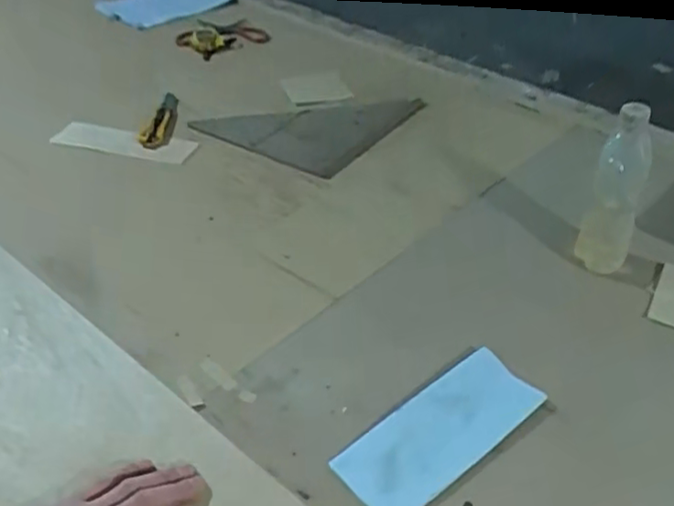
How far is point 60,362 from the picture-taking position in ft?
2.477

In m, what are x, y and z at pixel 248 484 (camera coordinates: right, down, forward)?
(-0.081, 0.211, 0.606)

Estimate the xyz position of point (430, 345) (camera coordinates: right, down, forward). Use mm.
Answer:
(179, 175, 1269)

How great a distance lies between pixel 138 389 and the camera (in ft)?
2.377

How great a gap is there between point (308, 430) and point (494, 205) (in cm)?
73.3

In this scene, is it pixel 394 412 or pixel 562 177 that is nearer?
pixel 394 412

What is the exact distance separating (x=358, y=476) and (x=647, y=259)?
52.5 centimetres

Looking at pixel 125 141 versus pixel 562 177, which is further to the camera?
pixel 125 141

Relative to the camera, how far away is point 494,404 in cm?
72.0

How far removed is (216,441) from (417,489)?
20.3 cm

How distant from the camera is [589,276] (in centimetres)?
90.4

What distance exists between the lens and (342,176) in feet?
4.311

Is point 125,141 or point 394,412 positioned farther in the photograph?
point 125,141

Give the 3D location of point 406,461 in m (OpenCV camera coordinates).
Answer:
(0.070, 0.212, 0.678)

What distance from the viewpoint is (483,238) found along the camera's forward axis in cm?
140.7

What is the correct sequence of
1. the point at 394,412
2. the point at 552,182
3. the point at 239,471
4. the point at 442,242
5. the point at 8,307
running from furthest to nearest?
1. the point at 552,182
2. the point at 442,242
3. the point at 8,307
4. the point at 394,412
5. the point at 239,471

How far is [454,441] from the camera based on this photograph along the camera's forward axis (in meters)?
0.693

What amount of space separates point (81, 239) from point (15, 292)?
131mm

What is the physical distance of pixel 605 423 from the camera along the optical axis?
0.695 metres

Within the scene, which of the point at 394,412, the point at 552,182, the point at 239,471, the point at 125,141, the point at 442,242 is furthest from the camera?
the point at 125,141

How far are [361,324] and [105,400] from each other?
0.558 metres

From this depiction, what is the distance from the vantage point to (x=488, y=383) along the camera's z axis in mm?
739

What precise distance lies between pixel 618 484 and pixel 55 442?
543 mm
